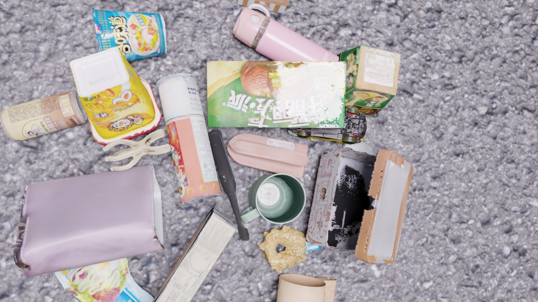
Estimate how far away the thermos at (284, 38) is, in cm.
72.4
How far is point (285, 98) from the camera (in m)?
0.65
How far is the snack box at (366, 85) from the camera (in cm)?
72.3
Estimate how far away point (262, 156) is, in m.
0.66
